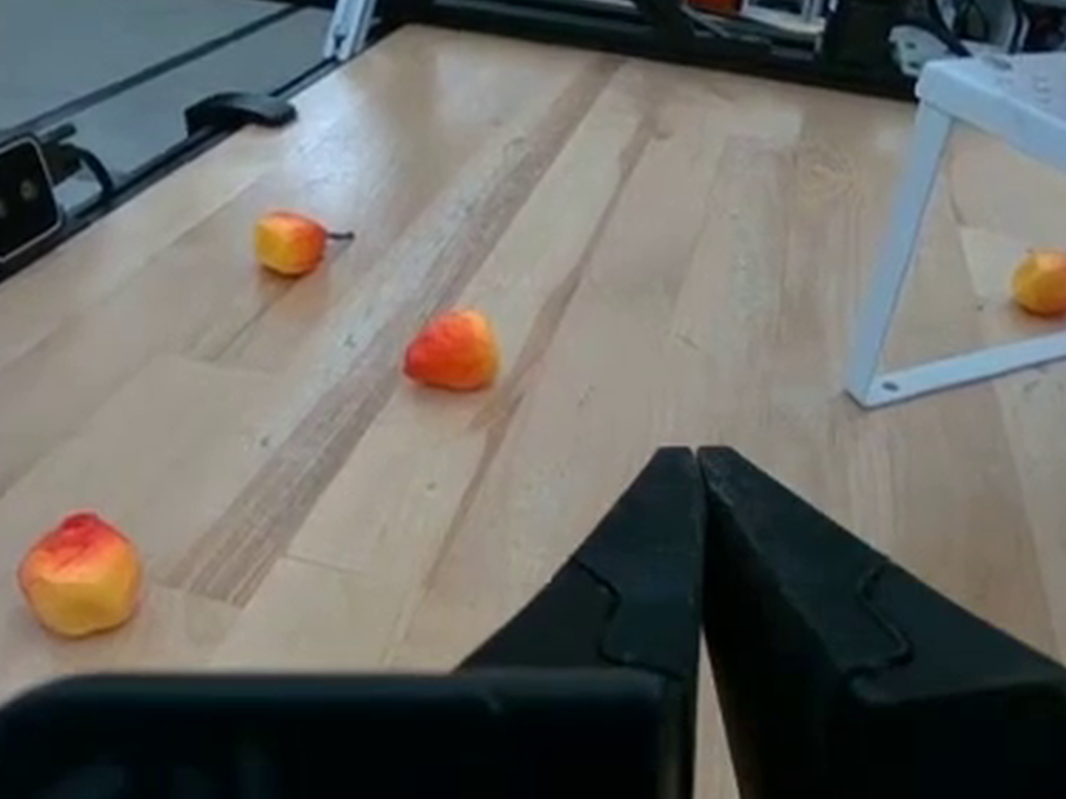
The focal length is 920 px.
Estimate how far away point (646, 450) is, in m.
0.335
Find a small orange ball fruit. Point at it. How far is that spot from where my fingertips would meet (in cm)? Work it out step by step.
Where the fingertips would meet: at (690, 486), depth ≈ 10.9 cm
Small orange ball fruit: at (81, 564), depth ≈ 24.0 cm
Ahead = object depth - fingertip depth = 24.0 - 10.9 = 13.1 cm
Right of the fingertips ≈ -14.8 cm
Down from the fingertips ≈ 4.3 cm
Distance = √(ahead² + right² + down²) = √(13.1² + (-14.8)² + 4.3²) = 20.2 cm
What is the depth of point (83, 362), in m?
0.348
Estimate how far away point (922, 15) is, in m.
0.685
